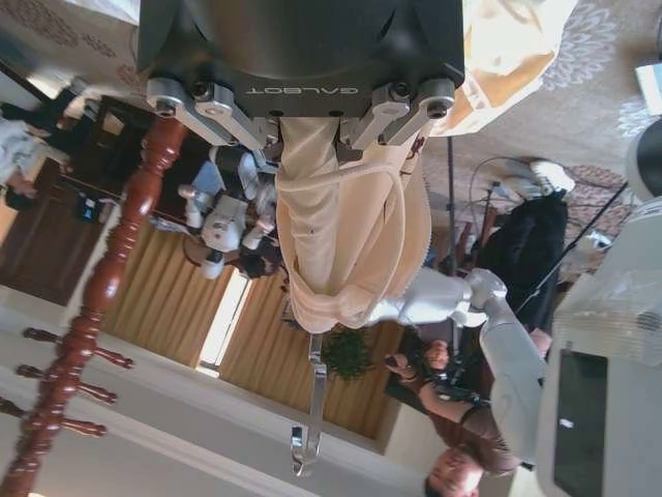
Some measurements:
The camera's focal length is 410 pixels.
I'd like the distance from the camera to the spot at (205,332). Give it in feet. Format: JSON {"estimate_ft": 17.6}
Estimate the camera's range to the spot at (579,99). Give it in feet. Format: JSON {"estimate_ft": 4.9}
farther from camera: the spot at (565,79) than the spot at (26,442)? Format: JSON {"estimate": true}
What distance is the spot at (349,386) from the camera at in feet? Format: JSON {"estimate_ft": 16.7}
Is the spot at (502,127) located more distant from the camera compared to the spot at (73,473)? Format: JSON {"estimate": false}
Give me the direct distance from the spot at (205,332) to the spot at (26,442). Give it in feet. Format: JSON {"estimate_ft": 15.2}
